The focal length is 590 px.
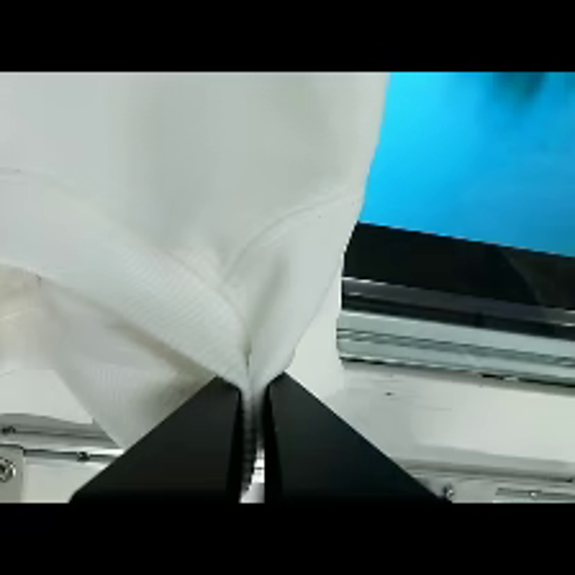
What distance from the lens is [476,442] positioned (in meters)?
0.49

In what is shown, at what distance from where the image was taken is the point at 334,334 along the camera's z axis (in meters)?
0.44

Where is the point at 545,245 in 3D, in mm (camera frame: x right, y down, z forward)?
(212, -53, 423)

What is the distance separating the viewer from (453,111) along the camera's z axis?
0.38 meters

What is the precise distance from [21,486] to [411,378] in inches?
12.51

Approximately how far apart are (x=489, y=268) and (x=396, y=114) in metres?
0.14

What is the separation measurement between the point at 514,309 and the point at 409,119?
0.553 feet

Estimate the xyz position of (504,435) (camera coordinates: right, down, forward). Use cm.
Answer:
(21.3, 9.8, 49.3)

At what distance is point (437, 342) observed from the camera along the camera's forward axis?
17.89 inches

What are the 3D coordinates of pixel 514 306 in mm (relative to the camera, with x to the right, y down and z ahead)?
(200, -9, 445)

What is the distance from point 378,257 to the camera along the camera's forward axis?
42.2cm

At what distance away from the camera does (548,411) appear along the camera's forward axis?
0.49 metres

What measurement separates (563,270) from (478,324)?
71mm

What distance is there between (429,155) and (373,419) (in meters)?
0.21

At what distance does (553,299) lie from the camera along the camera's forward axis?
444mm

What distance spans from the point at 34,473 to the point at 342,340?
261 millimetres

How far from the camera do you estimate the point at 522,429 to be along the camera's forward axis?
49.2 centimetres

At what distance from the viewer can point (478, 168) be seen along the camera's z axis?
0.40 metres
